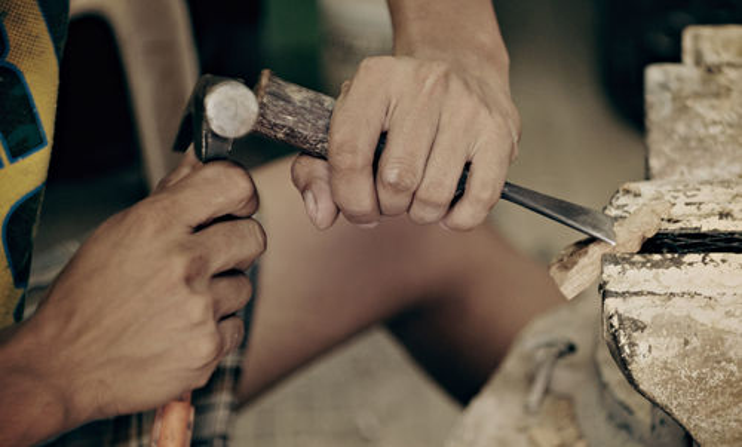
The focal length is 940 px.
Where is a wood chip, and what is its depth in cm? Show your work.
Pixel: (592, 251)
Edge pixels: (557, 282), (670, 204)
Size in pixels = √((670 - 557)² + (282 - 204)²) = 137 px
Real size ≈ 7.5 cm
Distance from the camera = focal length × real size / size in pixels = 940 × 7.5 / 137 = 51.5 cm
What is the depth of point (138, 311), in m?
0.50
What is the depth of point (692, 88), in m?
0.61
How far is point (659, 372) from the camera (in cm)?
46.2
